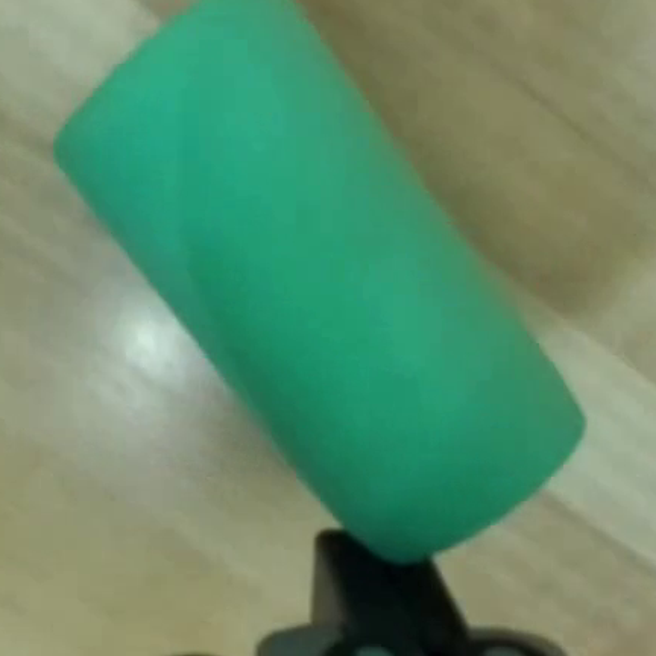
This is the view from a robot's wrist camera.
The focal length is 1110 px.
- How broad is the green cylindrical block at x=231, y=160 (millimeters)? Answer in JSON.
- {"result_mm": 36}
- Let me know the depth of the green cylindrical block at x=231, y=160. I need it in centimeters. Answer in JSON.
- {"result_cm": 13.9}
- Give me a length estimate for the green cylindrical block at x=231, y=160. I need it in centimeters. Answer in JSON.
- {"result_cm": 7.5}
